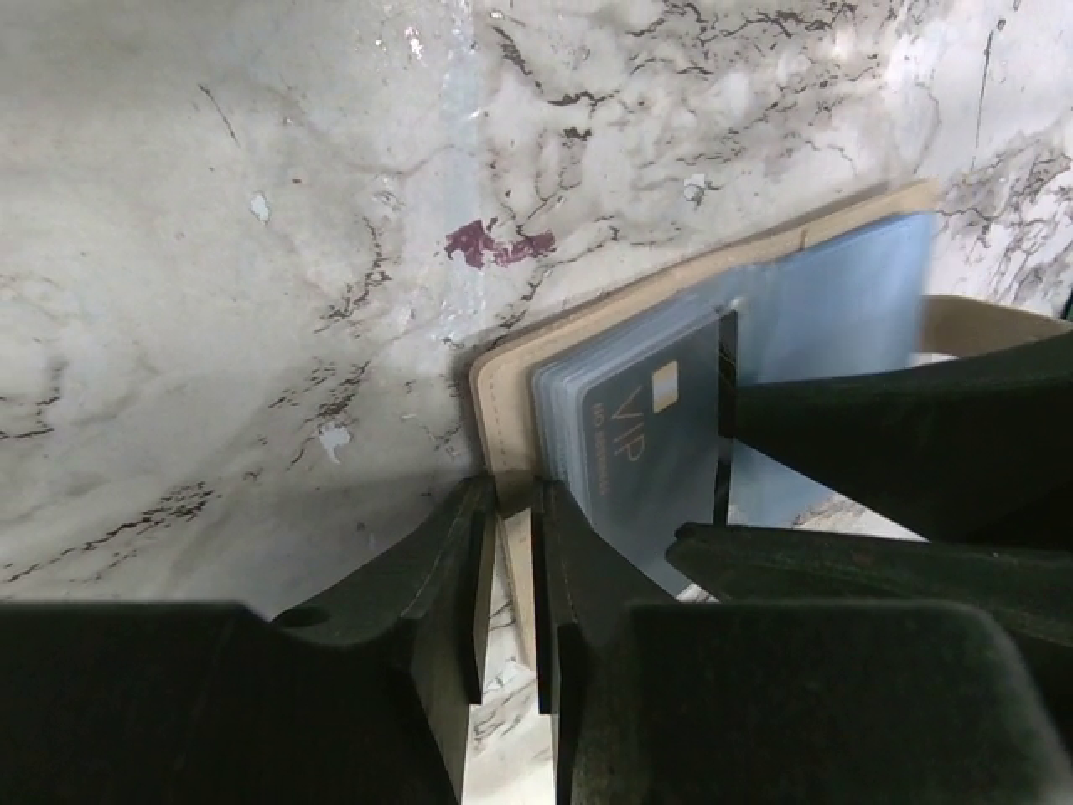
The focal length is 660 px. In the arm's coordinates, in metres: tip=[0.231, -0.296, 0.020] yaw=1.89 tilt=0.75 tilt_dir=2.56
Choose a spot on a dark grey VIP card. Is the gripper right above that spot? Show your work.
Dark grey VIP card: at (649, 431)
Spot straight below the gripper: (504, 488)
Offset right in the picture ~ 0.036 m
Offset up in the picture ~ 0.008 m
Picture right, in the arm's axes = (cos(yaw), sin(yaw)) = (cos(1.89), sin(1.89)) = (-0.314, 0.949)
Picture up, in the arm's axes = (-sin(yaw), cos(yaw)) = (-0.949, -0.314)
Move = offset right * picture right + offset up * picture up = 0.036 * (-0.314, 0.949) + 0.008 * (-0.949, -0.314) = (-0.019, 0.032) m
Goal = tip + move = (0.231, -0.296) + (-0.019, 0.032) = (0.212, -0.264) m
Distance to move = sqrt((-0.019)**2 + 0.032**2) = 0.037 m
Lined up (within 0.02 m)? 0.037 >= 0.02, so no
